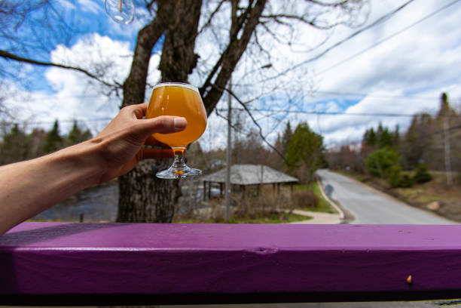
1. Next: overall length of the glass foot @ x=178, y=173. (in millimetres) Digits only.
69
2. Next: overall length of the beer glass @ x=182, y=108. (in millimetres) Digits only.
145
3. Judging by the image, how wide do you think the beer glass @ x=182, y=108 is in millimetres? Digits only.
89
